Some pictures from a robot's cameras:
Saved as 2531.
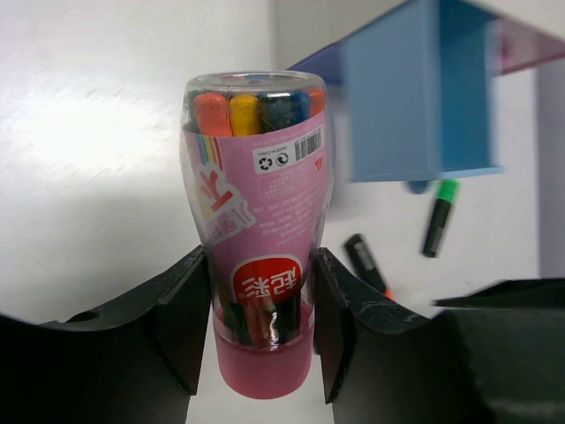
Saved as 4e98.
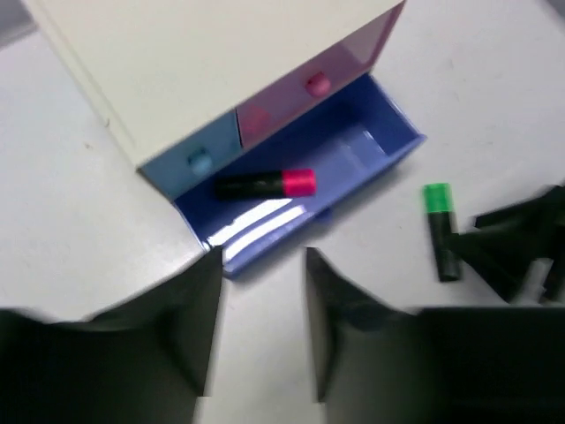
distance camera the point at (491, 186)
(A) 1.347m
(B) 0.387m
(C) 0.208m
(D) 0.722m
(B) 0.387m
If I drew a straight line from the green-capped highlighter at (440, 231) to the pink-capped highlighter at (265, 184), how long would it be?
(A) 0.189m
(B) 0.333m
(A) 0.189m
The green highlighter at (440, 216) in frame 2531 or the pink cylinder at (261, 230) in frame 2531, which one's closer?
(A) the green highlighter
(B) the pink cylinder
(B) the pink cylinder
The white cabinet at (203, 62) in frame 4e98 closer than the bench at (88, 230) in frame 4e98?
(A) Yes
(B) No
(A) Yes
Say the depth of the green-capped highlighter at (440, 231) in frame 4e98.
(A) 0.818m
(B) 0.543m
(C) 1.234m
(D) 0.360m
(D) 0.360m
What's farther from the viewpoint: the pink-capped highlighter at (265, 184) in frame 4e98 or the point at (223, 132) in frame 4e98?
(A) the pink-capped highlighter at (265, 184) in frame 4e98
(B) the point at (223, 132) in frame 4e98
(A) the pink-capped highlighter at (265, 184) in frame 4e98
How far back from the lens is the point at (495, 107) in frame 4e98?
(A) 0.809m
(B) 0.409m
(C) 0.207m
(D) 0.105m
(B) 0.409m
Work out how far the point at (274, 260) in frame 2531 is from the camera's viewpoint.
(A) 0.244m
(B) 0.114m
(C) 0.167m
(B) 0.114m
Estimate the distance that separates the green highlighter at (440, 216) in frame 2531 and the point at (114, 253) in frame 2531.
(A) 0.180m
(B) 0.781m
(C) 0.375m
(C) 0.375m
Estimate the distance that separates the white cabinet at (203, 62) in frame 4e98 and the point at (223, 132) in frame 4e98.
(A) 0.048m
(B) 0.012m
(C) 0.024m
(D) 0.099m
(A) 0.048m
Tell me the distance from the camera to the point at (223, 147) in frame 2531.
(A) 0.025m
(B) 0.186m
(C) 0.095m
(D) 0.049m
(C) 0.095m
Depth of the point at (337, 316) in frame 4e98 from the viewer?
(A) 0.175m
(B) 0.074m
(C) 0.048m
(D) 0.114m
(B) 0.074m
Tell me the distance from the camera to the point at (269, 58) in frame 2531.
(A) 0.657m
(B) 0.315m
(B) 0.315m
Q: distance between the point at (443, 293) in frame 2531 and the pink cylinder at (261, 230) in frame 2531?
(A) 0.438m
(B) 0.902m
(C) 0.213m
(A) 0.438m
